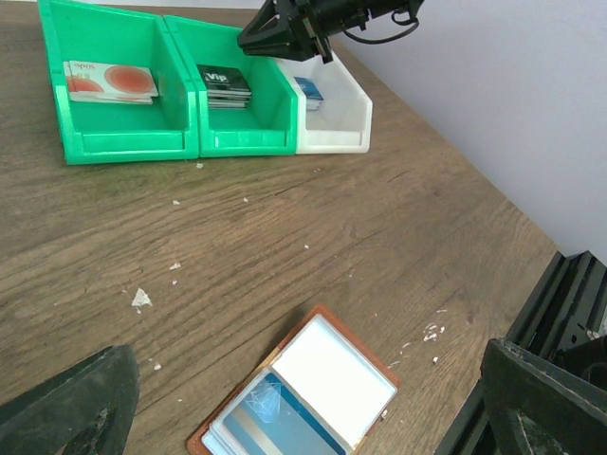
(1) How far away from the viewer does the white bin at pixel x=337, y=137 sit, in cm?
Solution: Looks like 49 centimetres.
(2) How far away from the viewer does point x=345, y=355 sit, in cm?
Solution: Looks like 32 centimetres.
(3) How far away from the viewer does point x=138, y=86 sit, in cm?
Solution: Looks like 44 centimetres.
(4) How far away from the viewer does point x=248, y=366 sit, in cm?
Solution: Looks like 31 centimetres.
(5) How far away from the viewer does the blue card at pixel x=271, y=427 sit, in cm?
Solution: Looks like 28 centimetres.
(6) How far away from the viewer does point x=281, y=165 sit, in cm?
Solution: Looks like 48 centimetres.
